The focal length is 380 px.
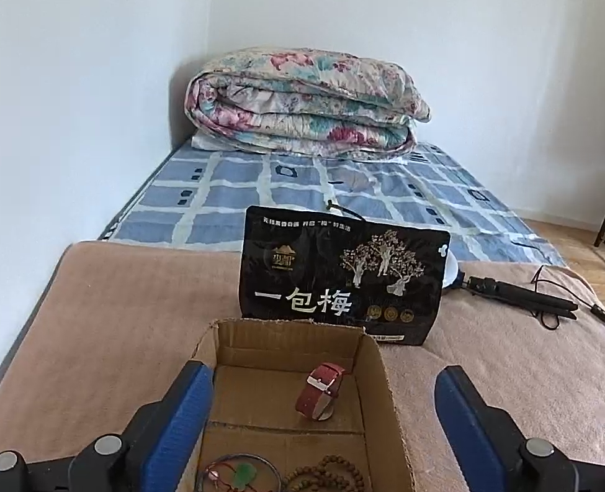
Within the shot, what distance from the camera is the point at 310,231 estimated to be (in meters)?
0.419

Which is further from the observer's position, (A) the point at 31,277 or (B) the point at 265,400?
(A) the point at 31,277

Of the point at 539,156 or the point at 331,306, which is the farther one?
the point at 539,156

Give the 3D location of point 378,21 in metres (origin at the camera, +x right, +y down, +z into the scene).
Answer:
(0.297, -0.924, 1.356)

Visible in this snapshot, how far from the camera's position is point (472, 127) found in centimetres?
159.5

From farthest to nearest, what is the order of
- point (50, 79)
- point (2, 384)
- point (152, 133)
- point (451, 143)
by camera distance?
1. point (451, 143)
2. point (152, 133)
3. point (50, 79)
4. point (2, 384)

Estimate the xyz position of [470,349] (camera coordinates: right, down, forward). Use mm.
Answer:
(220, 134, 457)

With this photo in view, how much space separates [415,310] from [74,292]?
1.462 feet

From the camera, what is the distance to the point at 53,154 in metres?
0.452

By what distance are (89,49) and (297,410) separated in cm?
60.5

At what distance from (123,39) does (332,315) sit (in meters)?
0.643

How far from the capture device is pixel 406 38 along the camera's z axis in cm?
139.4

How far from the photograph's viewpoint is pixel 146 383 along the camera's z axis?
0.358m

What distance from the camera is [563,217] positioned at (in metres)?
1.841

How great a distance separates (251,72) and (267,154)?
0.828ft

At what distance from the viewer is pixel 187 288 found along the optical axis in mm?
506

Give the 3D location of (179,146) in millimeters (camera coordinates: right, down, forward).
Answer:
(-403, -325, 1179)

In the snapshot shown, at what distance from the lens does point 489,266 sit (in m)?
0.646

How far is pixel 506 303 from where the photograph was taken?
558 mm

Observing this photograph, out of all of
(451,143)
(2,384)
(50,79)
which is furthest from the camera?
(451,143)

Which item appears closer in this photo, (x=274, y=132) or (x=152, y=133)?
(x=152, y=133)

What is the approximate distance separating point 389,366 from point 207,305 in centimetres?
24.1

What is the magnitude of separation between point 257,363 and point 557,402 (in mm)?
375
